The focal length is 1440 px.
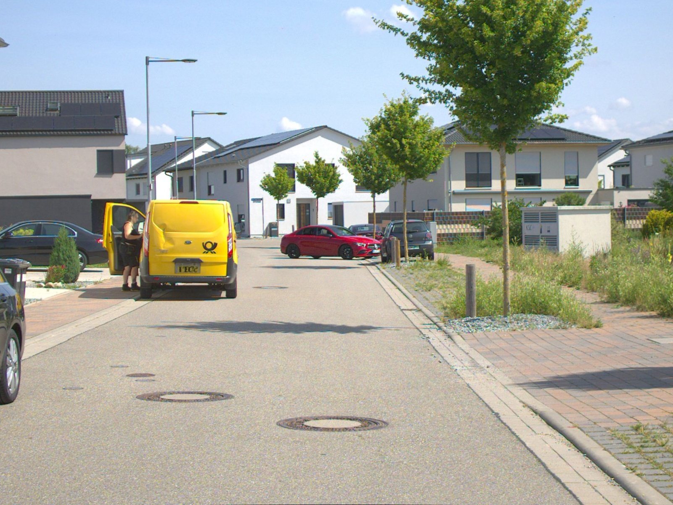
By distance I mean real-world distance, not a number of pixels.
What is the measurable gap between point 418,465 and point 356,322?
13382 mm

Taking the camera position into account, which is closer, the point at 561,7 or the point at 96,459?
the point at 96,459

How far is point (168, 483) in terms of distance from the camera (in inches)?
339

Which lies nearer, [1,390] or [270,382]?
[1,390]

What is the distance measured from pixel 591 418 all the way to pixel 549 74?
32.7 feet

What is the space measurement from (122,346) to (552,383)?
6.25m

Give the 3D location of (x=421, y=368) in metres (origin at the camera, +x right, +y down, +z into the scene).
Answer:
(0.92, 1.24, 15.59)

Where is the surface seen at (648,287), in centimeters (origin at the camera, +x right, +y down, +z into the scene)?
(522, 57, 2410)

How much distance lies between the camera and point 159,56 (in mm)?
44241

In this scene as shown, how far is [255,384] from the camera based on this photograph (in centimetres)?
1398

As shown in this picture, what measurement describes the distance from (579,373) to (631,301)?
10.9 meters

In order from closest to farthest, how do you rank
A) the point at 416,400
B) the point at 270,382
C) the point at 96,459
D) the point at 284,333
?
1. the point at 96,459
2. the point at 416,400
3. the point at 270,382
4. the point at 284,333

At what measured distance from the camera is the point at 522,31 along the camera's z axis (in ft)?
65.2

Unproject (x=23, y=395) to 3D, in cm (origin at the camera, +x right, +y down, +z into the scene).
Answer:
(-266, 121, 1224)

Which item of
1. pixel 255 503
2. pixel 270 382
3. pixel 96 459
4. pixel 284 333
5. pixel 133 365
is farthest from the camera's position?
pixel 284 333

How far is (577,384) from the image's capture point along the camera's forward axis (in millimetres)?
13779

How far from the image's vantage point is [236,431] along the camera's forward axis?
10.7m

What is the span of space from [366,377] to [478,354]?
120 inches

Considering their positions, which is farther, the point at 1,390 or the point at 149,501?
the point at 1,390

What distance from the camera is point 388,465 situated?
920 centimetres

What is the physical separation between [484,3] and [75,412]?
10.9 meters

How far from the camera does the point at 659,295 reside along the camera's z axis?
22903 millimetres

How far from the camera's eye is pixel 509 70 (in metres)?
20.4
